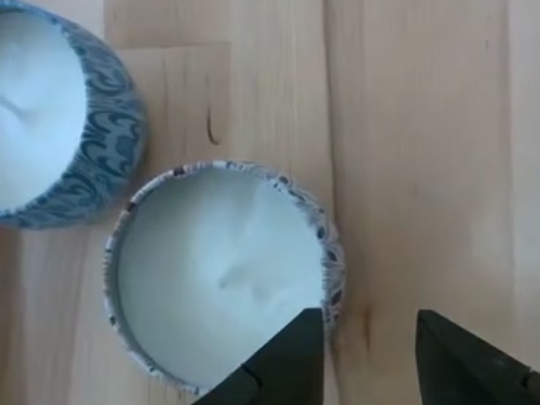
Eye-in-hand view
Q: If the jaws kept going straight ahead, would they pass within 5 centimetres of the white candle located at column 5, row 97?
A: nope
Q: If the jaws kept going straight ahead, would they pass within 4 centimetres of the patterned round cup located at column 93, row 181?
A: nope
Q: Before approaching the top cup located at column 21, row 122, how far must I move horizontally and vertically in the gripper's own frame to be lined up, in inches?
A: The gripper should go 3.3 inches left and 1.8 inches up.
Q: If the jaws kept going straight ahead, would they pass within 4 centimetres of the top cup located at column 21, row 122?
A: nope
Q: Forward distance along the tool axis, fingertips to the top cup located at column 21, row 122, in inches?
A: The top cup located at column 21, row 122: 0.7 inches.
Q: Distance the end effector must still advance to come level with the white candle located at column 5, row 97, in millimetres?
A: Still 21 millimetres.
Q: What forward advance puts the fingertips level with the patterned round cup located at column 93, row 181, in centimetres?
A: Still 2.6 centimetres.
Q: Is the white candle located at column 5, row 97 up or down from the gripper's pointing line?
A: It's up.
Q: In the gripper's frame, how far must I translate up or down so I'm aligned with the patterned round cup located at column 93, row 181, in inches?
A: Move 1.1 inches up.
